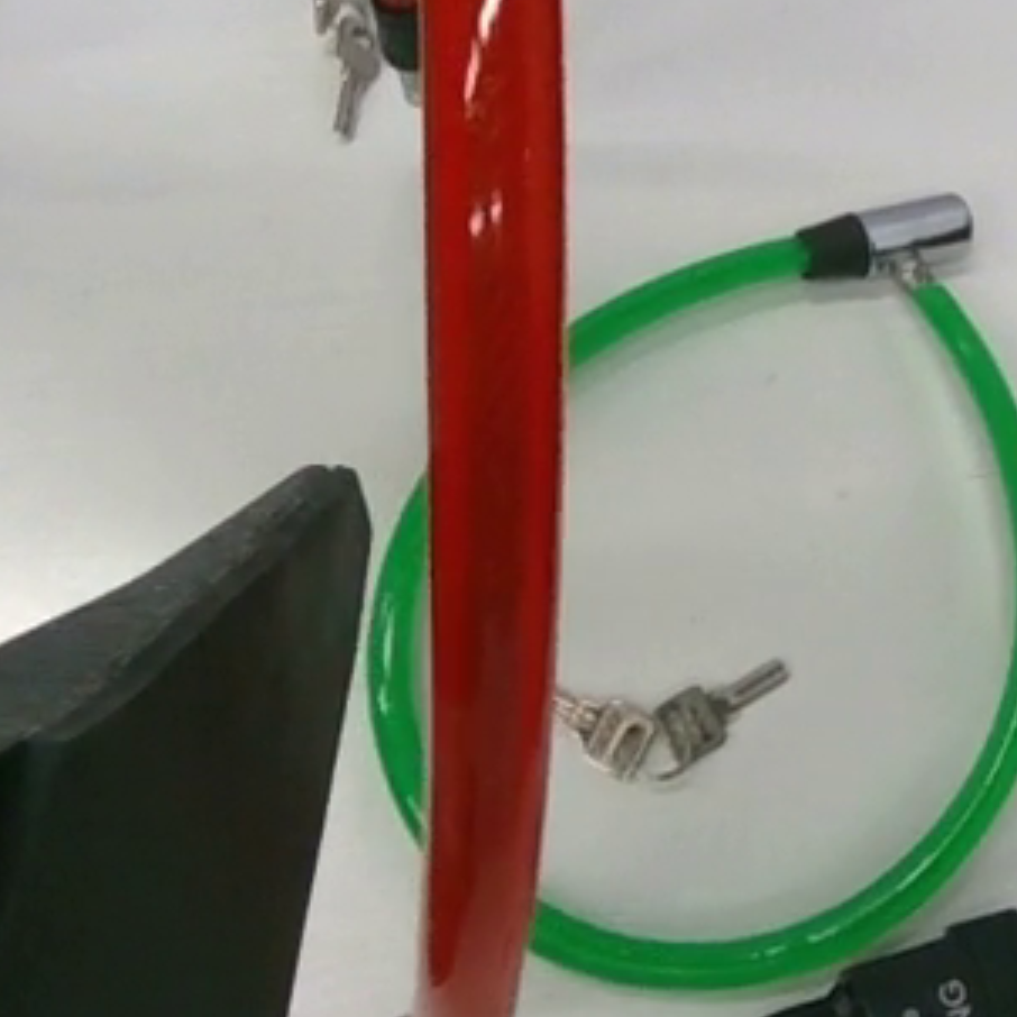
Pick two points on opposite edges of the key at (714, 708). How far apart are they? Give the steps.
Real size ≈ 4.1 cm
Endpoints: (663, 746), (781, 660)
Size in pixels = √((781 − 663)² + (746 − 660)²) = 146 px
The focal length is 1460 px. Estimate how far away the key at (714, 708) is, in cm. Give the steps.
Distance from the camera = focal length × real size ÷ size in pixels = 1460 × 4.1 ÷ 146 = 41.0 cm
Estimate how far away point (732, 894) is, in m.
0.386
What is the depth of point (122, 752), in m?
0.085
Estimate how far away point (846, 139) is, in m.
0.507
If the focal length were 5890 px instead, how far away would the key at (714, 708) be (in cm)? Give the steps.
Distance from the camera = focal length × real size ÷ size in pixels = 5890 × 4.1 ÷ 146 = 165.4 cm
